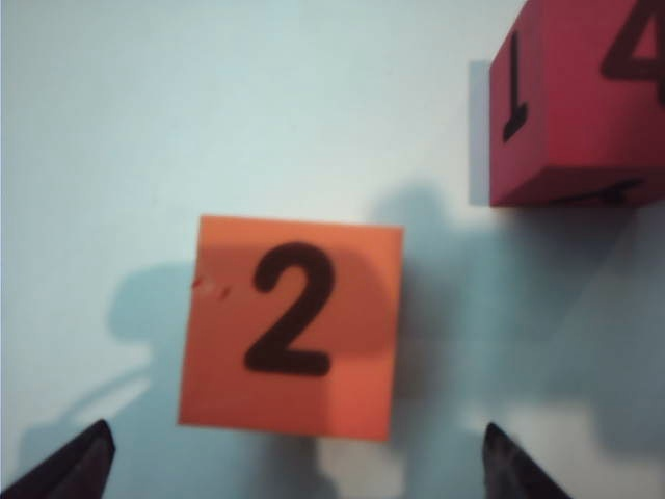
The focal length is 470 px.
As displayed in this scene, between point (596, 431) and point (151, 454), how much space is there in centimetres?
14.7

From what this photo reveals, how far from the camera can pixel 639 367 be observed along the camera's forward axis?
15.5 cm

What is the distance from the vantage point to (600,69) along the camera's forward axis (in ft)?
0.379

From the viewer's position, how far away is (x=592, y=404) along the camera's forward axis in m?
0.154

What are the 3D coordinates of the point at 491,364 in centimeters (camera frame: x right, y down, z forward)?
(5.0, 3.8, 15.7)

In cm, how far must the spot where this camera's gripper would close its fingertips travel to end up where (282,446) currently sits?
7.0

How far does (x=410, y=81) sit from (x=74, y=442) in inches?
5.77

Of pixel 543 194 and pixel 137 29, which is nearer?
pixel 543 194

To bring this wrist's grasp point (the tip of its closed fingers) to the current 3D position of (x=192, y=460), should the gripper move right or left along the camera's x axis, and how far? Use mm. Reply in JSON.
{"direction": "left", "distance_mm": 41}

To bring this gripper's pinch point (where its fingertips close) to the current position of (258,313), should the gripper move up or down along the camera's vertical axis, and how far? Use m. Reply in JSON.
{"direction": "up", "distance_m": 0.023}

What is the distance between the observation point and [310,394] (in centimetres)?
11.0

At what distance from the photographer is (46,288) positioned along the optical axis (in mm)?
168

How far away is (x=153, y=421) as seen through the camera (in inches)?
6.35

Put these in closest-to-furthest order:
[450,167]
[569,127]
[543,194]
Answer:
[569,127]
[543,194]
[450,167]

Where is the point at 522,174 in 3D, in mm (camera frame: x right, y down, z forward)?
(50, -21, 131)

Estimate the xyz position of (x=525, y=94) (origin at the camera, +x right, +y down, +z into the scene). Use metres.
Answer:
(0.050, -0.043, 0.130)

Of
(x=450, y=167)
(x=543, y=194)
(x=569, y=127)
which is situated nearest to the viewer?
(x=569, y=127)

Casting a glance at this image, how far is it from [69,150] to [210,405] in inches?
4.65

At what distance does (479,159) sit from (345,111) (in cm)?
5.0

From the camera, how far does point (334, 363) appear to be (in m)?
0.111

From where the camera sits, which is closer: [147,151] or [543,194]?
[543,194]

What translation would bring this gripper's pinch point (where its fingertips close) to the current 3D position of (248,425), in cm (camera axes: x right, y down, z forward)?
(-1.2, 0.3, 1.5)

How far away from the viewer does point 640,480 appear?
151 mm

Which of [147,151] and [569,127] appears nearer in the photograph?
[569,127]

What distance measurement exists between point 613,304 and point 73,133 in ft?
0.652

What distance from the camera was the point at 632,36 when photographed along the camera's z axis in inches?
4.57

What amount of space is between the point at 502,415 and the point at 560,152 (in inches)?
3.46
